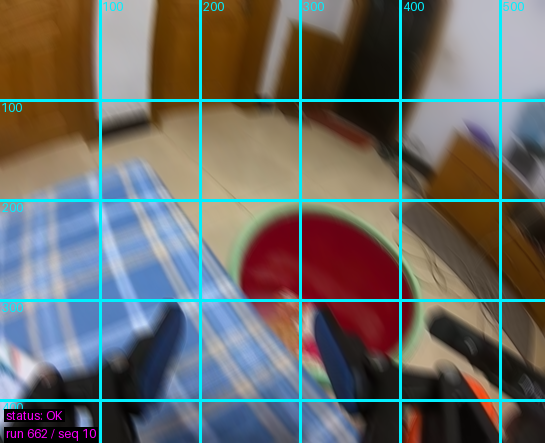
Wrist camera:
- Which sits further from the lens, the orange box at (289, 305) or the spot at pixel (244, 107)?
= spot at pixel (244, 107)
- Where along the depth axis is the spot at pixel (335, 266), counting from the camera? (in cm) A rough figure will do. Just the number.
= 43
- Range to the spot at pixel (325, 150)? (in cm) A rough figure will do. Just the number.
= 190
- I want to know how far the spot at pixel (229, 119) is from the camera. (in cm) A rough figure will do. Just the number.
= 196
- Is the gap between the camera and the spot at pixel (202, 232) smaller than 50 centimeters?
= no
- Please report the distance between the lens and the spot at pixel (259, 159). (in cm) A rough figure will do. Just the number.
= 158
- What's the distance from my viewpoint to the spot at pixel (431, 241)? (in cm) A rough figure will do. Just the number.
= 137
